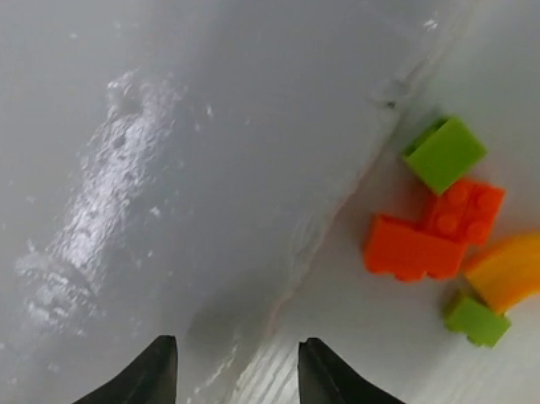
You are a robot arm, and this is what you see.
1. When pixel columns are numbered from the right, which object has the smaller column index, the yellow arch or the small green brick near (443, 154)?
The yellow arch.
2. To tap the yellow arch on the edge farthest from the gripper, which edge should the gripper aim for, right or left as seen by the camera?
Right.
3. With columns numbered from the right edge, is the column shift that would bring the small green brick near (443, 154) to the centre positive or negative?
Positive.
